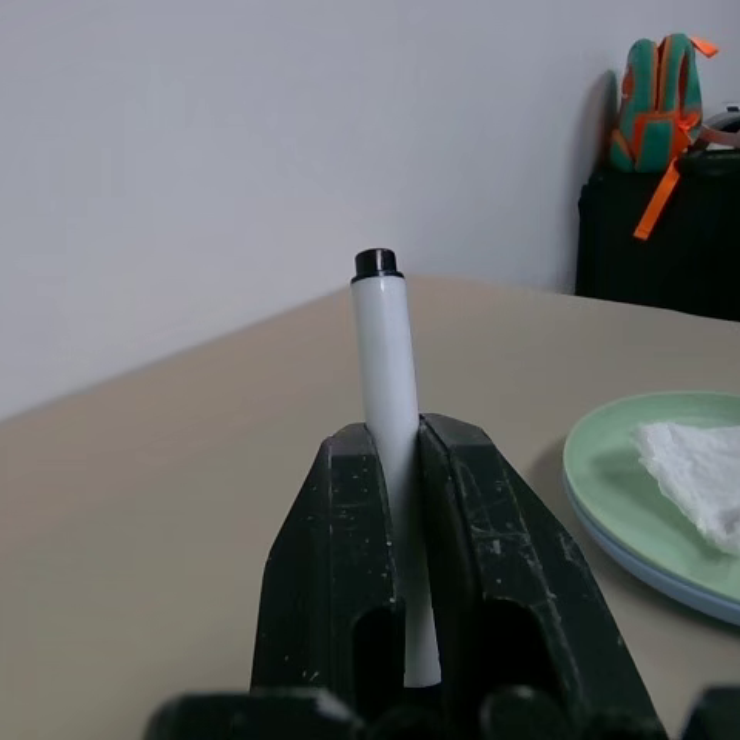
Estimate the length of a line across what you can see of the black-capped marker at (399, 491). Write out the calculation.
Physical span ≈ 6.4 cm
Edge pixels: (374, 249), (420, 687)
Apparent span = √((420 - 374)² + (687 - 249)²) = 440 px
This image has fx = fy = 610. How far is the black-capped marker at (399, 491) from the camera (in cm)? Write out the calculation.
Distance = focal length × physical span / apparent span = 610 × 6.4 / 440 = 8.9 cm
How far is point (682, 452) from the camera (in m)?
0.31
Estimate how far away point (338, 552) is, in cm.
6.4
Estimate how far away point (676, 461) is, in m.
0.31
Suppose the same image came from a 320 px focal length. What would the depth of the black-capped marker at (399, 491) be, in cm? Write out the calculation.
Distance = focal length × physical span / apparent span = 320 × 6.4 / 440 = 4.7 cm
